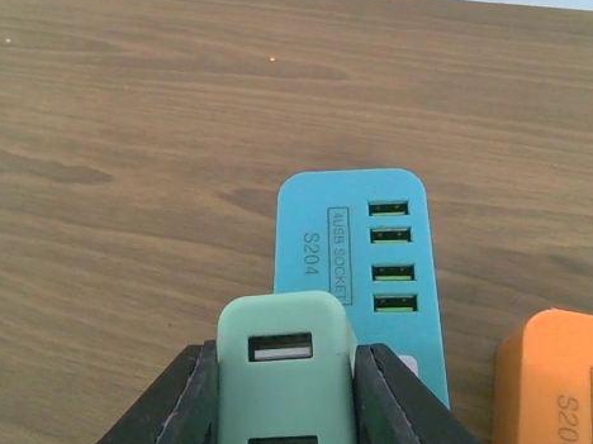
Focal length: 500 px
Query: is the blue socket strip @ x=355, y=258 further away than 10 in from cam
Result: nope
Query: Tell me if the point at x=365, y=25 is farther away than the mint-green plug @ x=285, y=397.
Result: yep
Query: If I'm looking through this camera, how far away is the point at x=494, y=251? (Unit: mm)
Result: 183 mm
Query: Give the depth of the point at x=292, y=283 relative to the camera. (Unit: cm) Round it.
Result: 15 cm
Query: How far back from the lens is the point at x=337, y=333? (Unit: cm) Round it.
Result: 9 cm
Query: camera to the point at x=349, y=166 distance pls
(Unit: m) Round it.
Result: 0.20 m
